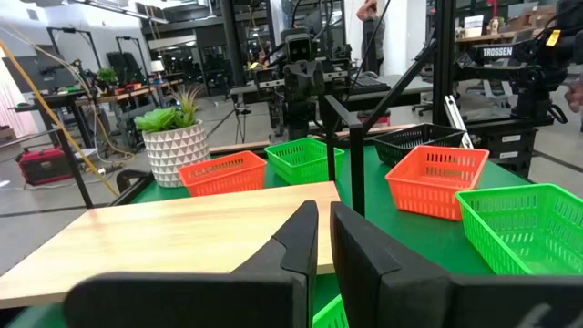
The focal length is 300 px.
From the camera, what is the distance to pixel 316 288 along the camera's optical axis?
1.019 ft

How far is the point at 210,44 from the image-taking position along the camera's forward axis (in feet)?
12.175

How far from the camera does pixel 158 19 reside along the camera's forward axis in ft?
11.735

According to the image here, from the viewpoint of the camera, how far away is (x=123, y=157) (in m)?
3.726

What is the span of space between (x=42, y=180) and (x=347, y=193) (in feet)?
13.089

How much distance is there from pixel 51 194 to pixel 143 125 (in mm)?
3129

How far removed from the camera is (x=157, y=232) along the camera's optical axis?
377 millimetres

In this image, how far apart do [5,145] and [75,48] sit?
1.362 metres

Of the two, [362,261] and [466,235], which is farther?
[466,235]

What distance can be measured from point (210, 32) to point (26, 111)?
92.77 inches

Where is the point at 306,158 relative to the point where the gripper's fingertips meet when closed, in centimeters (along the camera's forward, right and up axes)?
(56.8, 1.9, 3.9)

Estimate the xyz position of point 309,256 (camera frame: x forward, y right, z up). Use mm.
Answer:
(67, 4, -20)

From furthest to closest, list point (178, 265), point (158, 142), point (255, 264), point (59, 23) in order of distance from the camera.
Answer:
point (59, 23) > point (158, 142) > point (178, 265) > point (255, 264)

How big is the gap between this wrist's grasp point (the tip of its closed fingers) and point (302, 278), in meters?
0.052

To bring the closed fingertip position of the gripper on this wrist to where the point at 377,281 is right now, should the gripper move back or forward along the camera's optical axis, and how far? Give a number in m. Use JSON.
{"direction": "back", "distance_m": 0.051}

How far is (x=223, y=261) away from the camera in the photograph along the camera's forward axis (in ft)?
1.001

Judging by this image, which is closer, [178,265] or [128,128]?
[178,265]

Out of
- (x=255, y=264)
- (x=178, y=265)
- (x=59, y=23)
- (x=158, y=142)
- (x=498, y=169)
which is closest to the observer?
(x=255, y=264)

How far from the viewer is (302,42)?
57.1cm

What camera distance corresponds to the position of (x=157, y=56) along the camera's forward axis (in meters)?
3.713

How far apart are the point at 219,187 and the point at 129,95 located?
3.674 metres

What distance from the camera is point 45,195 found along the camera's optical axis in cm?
289.5

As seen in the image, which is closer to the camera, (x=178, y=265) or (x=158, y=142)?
(x=178, y=265)

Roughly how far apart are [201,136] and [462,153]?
0.518 m

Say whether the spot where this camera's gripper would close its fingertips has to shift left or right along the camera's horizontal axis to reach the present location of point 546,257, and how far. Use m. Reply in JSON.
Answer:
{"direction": "right", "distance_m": 0.253}

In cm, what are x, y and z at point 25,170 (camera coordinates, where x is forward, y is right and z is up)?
(318.8, -292.8, -4.3)

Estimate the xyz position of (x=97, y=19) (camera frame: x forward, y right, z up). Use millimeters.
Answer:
(3476, -2335, 1755)
